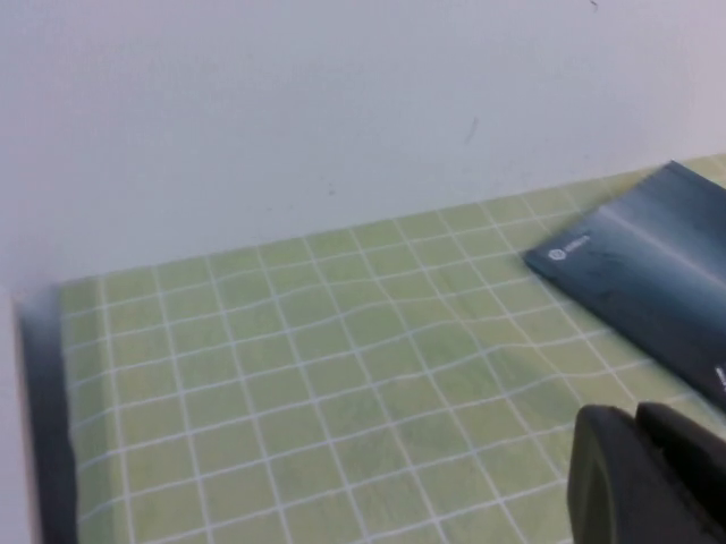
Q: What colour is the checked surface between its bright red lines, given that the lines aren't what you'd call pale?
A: Green
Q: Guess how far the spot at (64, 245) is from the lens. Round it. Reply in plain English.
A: Looks like 64 cm.
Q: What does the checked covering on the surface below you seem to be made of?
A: It seems to be made of cloth or a thin, flexible plastic sheet.
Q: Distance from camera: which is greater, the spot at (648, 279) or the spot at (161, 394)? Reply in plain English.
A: The spot at (648, 279) is further away.
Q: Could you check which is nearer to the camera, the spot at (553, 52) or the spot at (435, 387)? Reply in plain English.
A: The spot at (435, 387) is closer.
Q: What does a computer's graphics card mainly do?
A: Renders images for display
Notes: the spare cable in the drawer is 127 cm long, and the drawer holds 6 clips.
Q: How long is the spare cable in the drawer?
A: The spare cable is 127 cm long.
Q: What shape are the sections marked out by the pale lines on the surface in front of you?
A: They are roughly rectangular, like the cells of a grid.
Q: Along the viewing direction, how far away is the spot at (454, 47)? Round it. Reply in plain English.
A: Maybe 63 cm.
